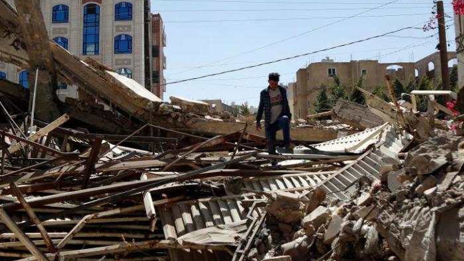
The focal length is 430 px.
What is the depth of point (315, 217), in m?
3.736
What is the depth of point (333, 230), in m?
3.436
